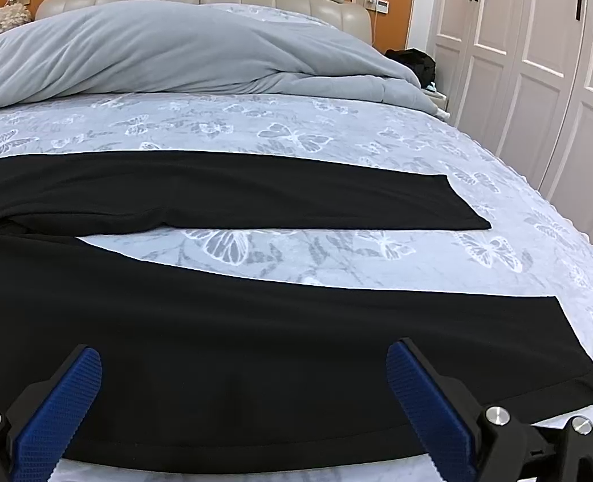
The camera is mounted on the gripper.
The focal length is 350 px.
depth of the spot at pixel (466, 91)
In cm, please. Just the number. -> 170.9
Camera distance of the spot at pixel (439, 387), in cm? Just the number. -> 8.7
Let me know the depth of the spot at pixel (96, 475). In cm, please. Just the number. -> 15.1
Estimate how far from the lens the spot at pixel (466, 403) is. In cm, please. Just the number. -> 7.9
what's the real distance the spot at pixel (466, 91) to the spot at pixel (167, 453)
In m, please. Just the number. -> 2.103
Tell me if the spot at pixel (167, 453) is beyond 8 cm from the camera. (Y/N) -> Y
